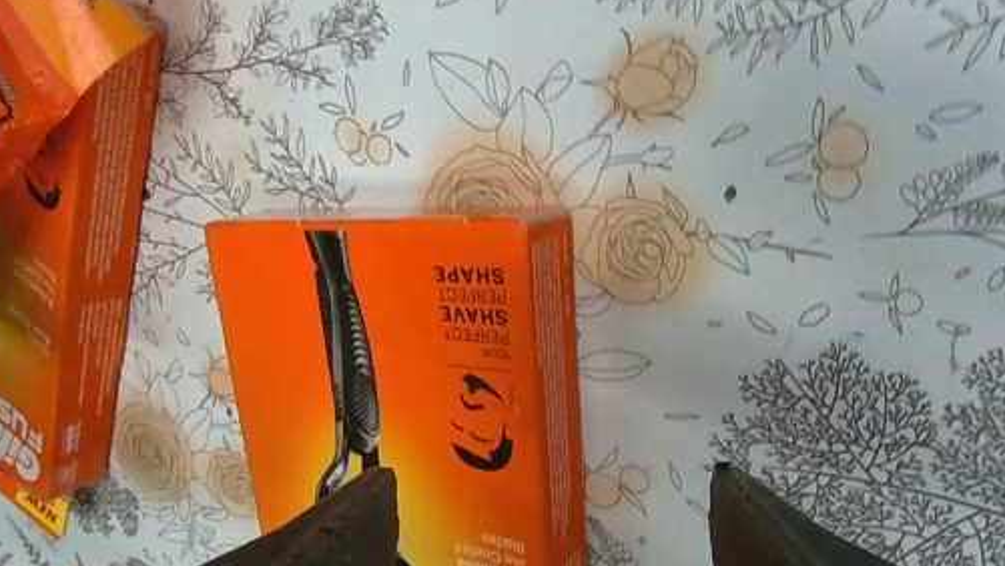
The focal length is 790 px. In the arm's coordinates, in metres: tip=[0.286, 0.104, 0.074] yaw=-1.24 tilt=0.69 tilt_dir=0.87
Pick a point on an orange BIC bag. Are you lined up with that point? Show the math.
Orange BIC bag: pixel (23, 29)
Spot straight below the gripper: (650, 394)
Gap right in the image ≈ -0.154 m
Gap up in the image ≈ 0.091 m
Image right, in the arm's axes = (cos(yaw), sin(yaw)) = (cos(-1.24), sin(-1.24)) = (0.325, -0.946)
Image up, in the arm's axes = (-sin(yaw), cos(yaw)) = (0.946, 0.325)
Move = gap right × image right + gap up × image up = -0.154 × (0.325, -0.946) + 0.091 × (0.946, 0.325) = (0.036, 0.175) m
New position = tip + move = (0.286, 0.104) + (0.036, 0.175) = (0.322, 0.279) m
Length of the move = √(0.036² + 0.175²) = 0.179 m
Lined up (within 0.02 m)? 0.179 ≥ 0.02, so no
